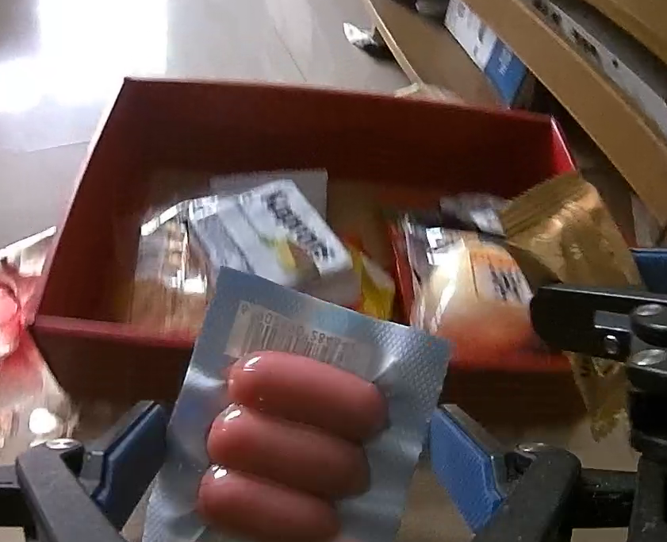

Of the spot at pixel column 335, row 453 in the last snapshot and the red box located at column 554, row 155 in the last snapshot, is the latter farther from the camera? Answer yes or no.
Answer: Yes.
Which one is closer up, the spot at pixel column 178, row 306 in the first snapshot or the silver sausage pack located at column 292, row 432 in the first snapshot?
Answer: The silver sausage pack located at column 292, row 432 in the first snapshot.
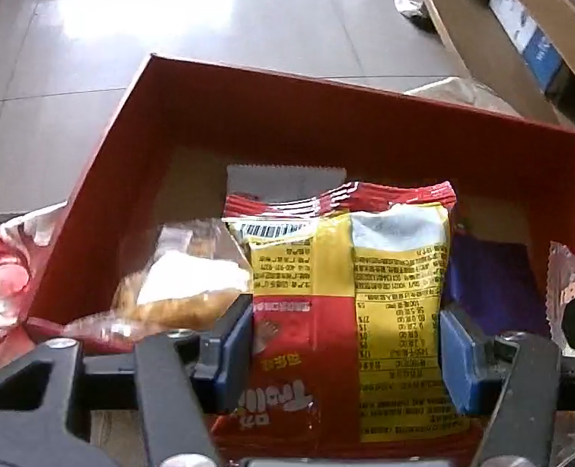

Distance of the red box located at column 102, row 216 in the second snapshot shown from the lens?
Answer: About 273 millimeters.
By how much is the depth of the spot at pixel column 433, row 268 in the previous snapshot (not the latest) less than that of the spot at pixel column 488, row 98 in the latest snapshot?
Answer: 125 millimeters.
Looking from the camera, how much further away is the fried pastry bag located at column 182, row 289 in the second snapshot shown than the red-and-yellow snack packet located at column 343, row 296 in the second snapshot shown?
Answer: About 72 millimeters.
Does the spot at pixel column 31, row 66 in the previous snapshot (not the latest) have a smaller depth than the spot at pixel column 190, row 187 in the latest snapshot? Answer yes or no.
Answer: No.
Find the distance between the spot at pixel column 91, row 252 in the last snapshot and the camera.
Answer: About 263 millimeters.
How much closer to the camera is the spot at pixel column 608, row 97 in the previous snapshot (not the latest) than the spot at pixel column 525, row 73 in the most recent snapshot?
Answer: 221 millimeters.
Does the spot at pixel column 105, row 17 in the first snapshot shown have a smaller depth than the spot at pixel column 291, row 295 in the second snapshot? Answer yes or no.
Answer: No.
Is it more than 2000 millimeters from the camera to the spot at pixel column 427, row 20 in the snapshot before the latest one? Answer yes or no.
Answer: No.
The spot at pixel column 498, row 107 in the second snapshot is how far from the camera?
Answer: About 408 millimeters.
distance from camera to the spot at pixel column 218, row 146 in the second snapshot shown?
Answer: About 344 millimeters.
